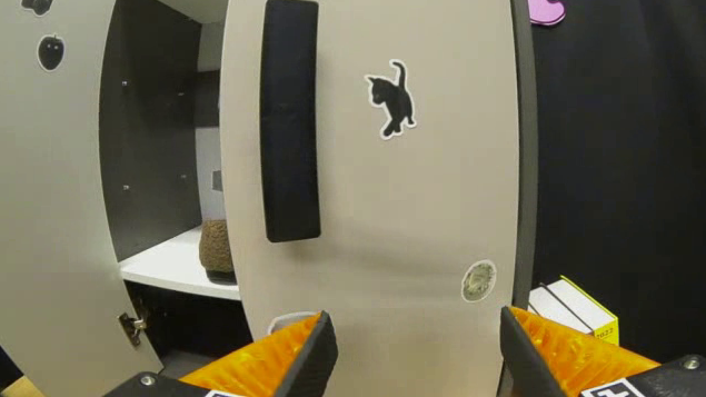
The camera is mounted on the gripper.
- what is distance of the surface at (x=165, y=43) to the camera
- 488 millimetres
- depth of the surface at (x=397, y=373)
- 310 millimetres
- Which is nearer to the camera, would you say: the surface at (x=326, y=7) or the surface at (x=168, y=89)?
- The surface at (x=326, y=7)
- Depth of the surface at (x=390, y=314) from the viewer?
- 293 millimetres
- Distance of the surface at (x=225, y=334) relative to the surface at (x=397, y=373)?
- 382 millimetres
